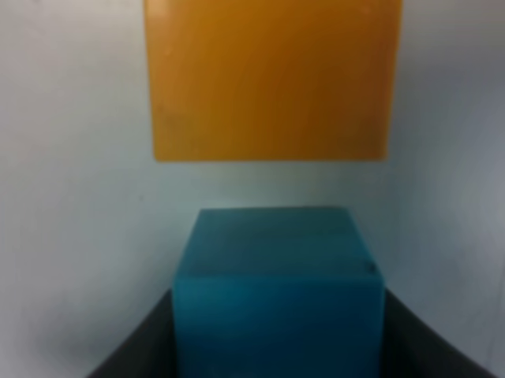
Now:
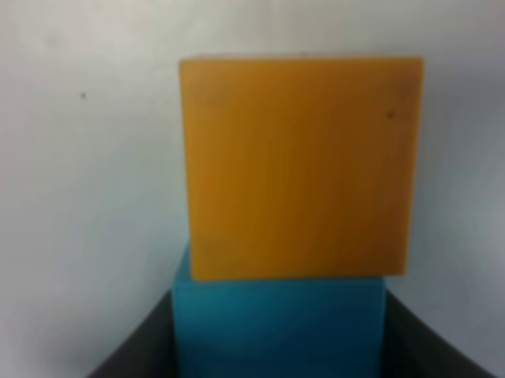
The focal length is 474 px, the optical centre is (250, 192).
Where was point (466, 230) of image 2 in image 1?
[445, 137]
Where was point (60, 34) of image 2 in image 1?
out of view
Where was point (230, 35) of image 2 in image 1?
out of view
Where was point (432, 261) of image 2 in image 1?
[410, 171]
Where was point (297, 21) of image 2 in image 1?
out of view
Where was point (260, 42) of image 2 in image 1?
out of view
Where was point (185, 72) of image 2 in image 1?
out of view
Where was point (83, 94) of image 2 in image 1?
out of view
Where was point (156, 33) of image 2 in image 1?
out of view
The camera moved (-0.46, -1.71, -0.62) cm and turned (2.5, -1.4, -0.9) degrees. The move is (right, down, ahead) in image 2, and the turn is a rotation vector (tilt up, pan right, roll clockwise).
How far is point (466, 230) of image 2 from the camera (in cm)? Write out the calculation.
Same point in image 1: (445, 137)
Lens distortion: small
Corrected for the turn = (445, 137) rotated by (-2.5, 1.4, 0.9) degrees = (459, 161)
Parallax in y = 161 - 230 = -69 px
Pixels from centre = 161 - 192 = -31 px
Depth = (focal length * move down - pixels from centre * move ahead) / parallax = (474 * (-1.71) - (-31) * (-0.62)) / (-69) = (-810.54 - 19.22) / (-69) = -829.76 / (-69) = 12.0 cm
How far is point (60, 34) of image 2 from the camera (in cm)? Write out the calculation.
Same point in image 1: out of view, so can't triangulate
Estimated depth ~ 10.2 cm
